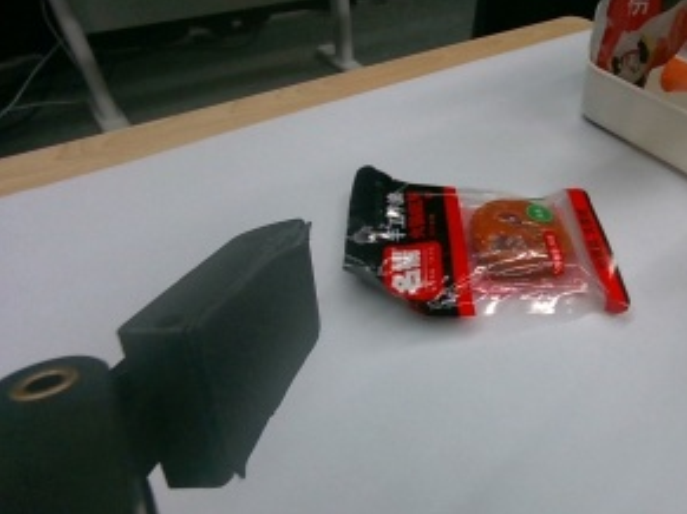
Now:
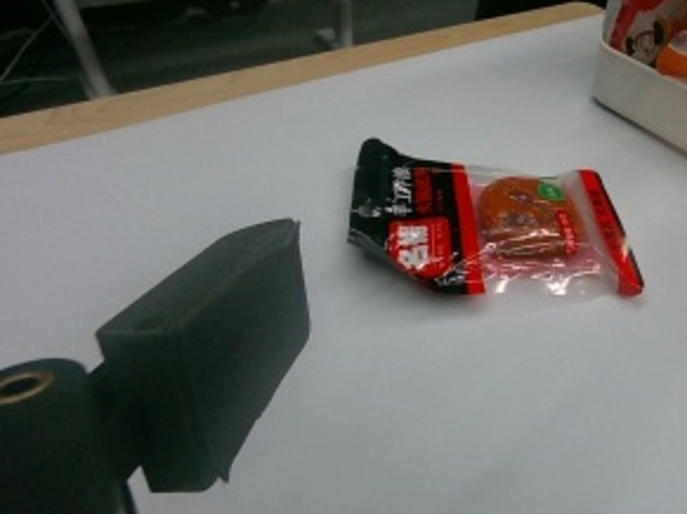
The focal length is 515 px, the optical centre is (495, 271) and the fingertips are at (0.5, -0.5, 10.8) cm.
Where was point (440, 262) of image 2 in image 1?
[432, 286]
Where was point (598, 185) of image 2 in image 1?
[586, 203]
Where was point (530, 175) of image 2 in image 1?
[519, 197]
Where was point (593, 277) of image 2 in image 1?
[581, 295]
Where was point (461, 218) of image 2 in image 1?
[452, 241]
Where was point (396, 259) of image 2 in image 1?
[390, 284]
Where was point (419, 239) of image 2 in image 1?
[412, 263]
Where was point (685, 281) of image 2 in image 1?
[672, 297]
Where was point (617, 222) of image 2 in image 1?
[604, 241]
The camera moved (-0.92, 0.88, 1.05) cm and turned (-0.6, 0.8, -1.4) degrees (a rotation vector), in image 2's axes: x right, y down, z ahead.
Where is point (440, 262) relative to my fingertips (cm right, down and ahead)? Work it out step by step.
In image 1: (432, 286)
Lens distortion: small
Without the rotation = (432, 286) rotated by (0.6, -0.8, 1.4) degrees = (424, 279)
Shift in y = 279 - 262 = 17 px
Pixels from centre = 279 - 271 = 8 px
Depth = (focal length * move down - pixels from centre * move ahead) / shift = (515 * 0.88 - 8 * 1.05) / 17 = (453.2 - 8.4) / 17 = 444.8 / 17 = 26.2 cm
Right of the camera = (x - centre x) * depth / focal length = (440 - 495) * 26.2 / 515 = -2.8 cm
Down from the camera = (y - centre y) * depth / focal length = (262 - 271) * 26.2 / 515 = -0.5 cm
From the fingertips = (right, down, depth) - fingertips = (-2.8, -0.5, 26.2) - (0.5, -0.5, 10.8) = (-3.3, 0.0, 15.4) cm
Would closing now pinch that exact spot? no
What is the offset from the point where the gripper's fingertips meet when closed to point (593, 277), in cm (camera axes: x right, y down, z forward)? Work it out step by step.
In image 1: (581, 295)
Lens distortion: small
Without the rotation = (581, 295) rotated by (0.6, -0.8, 1.4) degrees = (573, 292)
Shift in x = 573 - 593 = -20 px
Pixels from centre = 573 - 495 = 78 px
Depth = (focal length * move right - pixels from centre * move ahead) / shift = (515 * (-0.92) - 78 * 1.05) / (-20) = (-473.8 - 81.9) / (-20) = -555.7 / (-20) = 27.8 cm
Right of the camera = (x - centre x) * depth / focal length = (593 - 495) * 27.8 / 515 = 5.3 cm
Down from the camera = (y - centre y) * depth / focal length = (277 - 271) * 27.8 / 515 = 0.3 cm
From the fingertips = (right, down, depth) - fingertips = (5.3, 0.3, 27.8) - (0.5, -0.5, 10.8) = (4.8, 0.8, 17.0) cm
Would closing now pinch that exact spot? no
